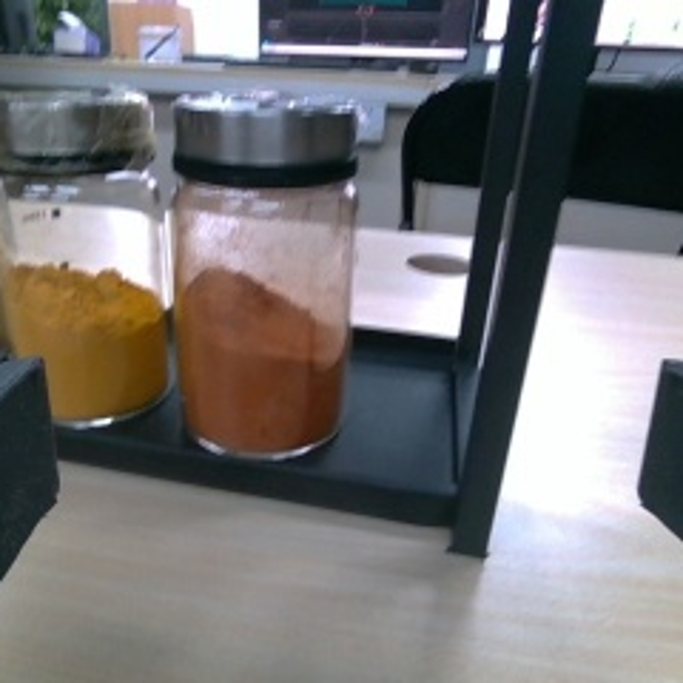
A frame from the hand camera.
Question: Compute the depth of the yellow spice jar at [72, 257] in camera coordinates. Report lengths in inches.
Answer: about 9.5 in

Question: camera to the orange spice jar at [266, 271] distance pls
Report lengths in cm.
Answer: about 22.1 cm

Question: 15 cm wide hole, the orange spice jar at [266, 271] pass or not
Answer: yes

